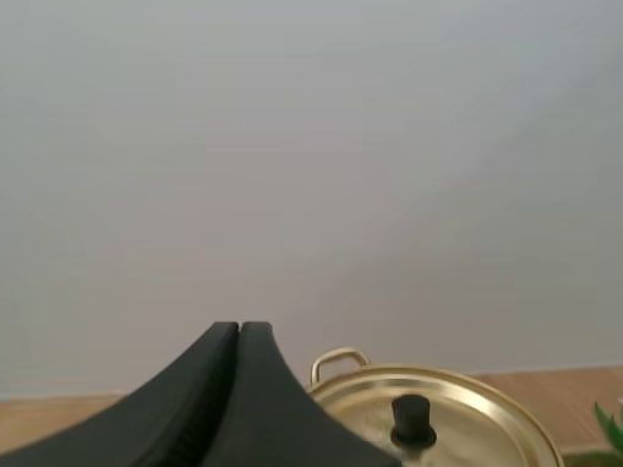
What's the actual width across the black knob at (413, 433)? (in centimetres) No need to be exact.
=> about 2 centimetres
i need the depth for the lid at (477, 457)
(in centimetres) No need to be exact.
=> about 28 centimetres
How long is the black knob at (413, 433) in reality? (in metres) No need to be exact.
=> about 0.03 metres
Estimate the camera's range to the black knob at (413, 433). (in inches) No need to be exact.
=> about 11 inches
